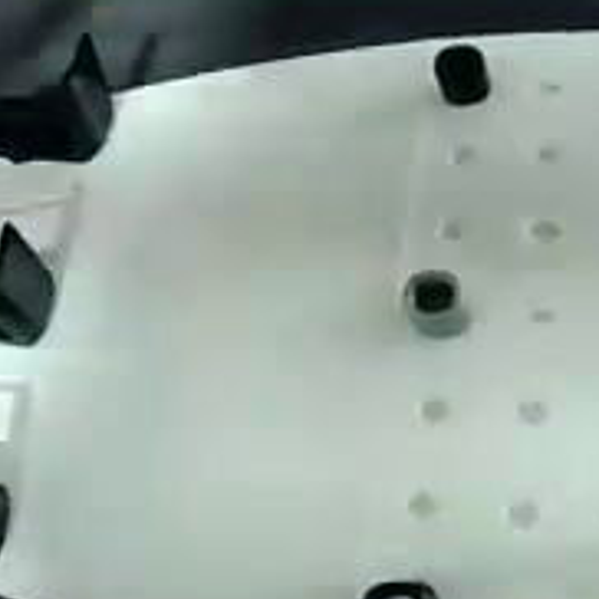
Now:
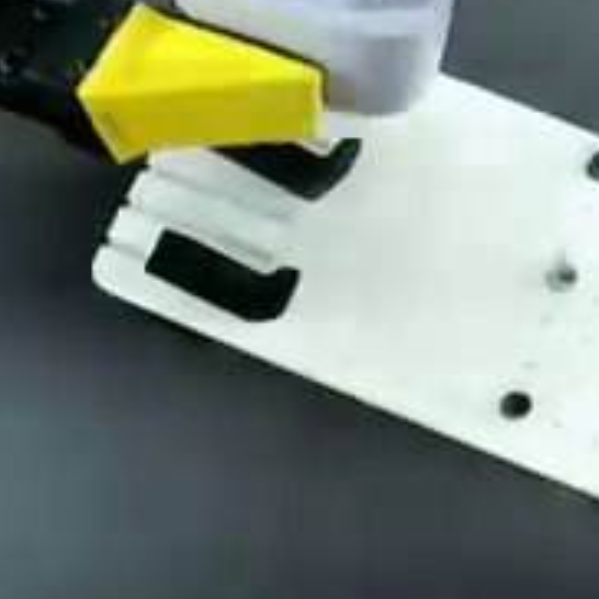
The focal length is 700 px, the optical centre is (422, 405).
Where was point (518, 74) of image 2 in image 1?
[313, 13]
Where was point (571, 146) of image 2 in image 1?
[406, 68]
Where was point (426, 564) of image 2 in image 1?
out of view
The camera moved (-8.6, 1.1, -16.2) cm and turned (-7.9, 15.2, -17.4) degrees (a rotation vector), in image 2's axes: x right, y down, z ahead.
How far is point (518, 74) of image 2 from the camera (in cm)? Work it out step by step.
Same point in image 1: (313, 13)
Lens distortion: too large to triangulate
Estimated depth ~ 32.3 cm
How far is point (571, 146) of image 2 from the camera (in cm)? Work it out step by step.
Same point in image 1: (406, 68)
Lens distortion: too large to triangulate
Estimated depth ~ 31.1 cm
